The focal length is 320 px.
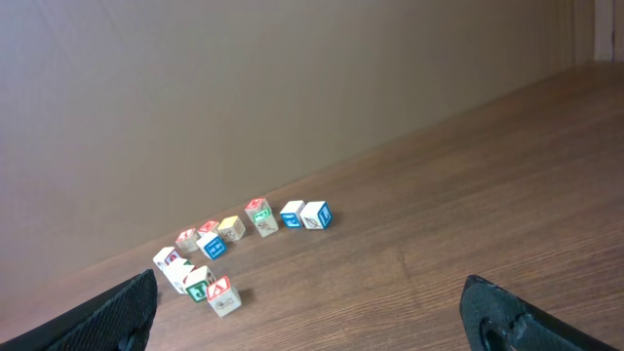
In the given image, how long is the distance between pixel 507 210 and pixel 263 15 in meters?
0.45

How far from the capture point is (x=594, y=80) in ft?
1.66

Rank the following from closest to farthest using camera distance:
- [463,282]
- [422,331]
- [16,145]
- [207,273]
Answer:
1. [422,331]
2. [463,282]
3. [207,273]
4. [16,145]

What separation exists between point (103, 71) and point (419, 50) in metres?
0.55

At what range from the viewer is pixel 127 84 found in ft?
1.78

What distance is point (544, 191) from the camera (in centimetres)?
34.2

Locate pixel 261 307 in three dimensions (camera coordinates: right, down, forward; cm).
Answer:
(-5.5, 15.4, 36.5)

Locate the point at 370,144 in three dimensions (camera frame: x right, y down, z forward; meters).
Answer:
(0.120, -0.058, 0.623)

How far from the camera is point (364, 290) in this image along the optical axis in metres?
0.33

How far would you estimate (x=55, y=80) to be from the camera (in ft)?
1.75

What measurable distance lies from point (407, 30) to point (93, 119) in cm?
57.6

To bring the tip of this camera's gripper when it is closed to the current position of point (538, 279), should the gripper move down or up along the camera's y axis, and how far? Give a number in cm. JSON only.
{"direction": "down", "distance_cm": 5.3}

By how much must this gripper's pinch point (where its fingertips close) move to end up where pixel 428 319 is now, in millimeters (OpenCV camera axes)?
(103, 90, 177)

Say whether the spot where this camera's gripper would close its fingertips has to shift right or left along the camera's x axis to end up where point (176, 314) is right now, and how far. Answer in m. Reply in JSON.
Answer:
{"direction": "left", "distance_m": 0.176}

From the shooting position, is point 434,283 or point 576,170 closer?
point 434,283

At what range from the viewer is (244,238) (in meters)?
0.52

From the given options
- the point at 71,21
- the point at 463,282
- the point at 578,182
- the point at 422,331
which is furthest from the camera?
the point at 71,21

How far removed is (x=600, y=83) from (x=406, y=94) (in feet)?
0.96

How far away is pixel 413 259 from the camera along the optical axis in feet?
1.10

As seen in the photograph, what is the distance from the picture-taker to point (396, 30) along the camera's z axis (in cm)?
53.7

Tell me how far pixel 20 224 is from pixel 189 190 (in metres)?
0.36

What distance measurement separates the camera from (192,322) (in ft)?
1.29

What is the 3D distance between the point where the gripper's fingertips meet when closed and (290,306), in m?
0.28

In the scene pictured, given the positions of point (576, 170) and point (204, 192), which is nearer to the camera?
point (576, 170)

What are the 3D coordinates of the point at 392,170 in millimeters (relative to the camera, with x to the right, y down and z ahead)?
(136, -7, 518)

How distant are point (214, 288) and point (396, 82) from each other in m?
0.45

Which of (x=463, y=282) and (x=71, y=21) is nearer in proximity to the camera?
(x=463, y=282)
